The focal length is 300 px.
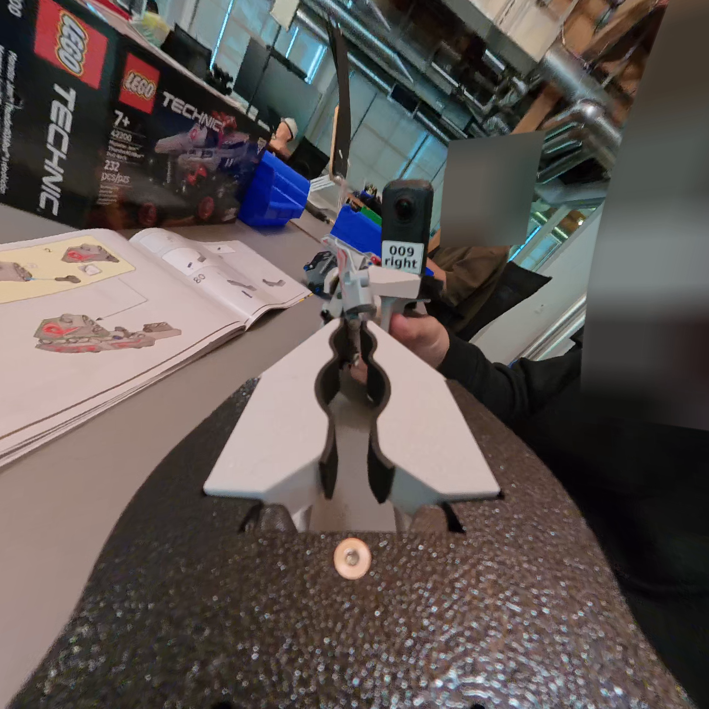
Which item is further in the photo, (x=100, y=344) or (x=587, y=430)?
(x=587, y=430)

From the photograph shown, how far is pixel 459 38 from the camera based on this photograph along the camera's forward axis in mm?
3893

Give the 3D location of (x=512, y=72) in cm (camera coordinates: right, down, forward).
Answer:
(172.4, -307.2, 324.1)

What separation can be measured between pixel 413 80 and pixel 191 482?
22.420 ft

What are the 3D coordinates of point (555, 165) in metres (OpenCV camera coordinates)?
(2.557, -2.411, 3.790)

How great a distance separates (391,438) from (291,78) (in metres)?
6.05

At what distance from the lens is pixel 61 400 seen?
13.9 cm

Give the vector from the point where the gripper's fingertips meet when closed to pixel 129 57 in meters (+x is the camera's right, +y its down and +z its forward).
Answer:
(-0.150, -0.183, 0.045)

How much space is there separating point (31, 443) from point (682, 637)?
14.47 inches

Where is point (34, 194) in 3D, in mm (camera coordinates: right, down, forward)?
(-235, -117, 219)

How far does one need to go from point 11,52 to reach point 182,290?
6.15 inches

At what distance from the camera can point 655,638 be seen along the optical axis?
0.623ft

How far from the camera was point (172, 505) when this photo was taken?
0.06 metres

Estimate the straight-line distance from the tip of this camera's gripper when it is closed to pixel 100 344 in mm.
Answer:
148

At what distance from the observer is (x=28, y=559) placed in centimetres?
9.9

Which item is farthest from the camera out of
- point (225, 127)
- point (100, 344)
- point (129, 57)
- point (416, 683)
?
point (225, 127)

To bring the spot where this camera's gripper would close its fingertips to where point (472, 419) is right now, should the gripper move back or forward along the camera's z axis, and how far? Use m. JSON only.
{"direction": "back", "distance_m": 0.070}

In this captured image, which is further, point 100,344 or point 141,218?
point 141,218

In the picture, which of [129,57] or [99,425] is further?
[129,57]

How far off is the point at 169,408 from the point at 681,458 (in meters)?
0.37

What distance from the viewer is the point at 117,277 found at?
0.691ft

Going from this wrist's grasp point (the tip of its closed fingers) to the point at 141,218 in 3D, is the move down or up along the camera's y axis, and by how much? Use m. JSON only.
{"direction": "up", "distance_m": 0.120}

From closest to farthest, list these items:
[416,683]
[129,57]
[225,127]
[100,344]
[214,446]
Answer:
[416,683]
[214,446]
[100,344]
[129,57]
[225,127]

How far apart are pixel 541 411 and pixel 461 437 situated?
12.52 inches

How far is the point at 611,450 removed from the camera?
26.6 cm

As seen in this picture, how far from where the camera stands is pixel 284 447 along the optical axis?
7.4 centimetres

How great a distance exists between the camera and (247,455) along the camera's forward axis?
72mm
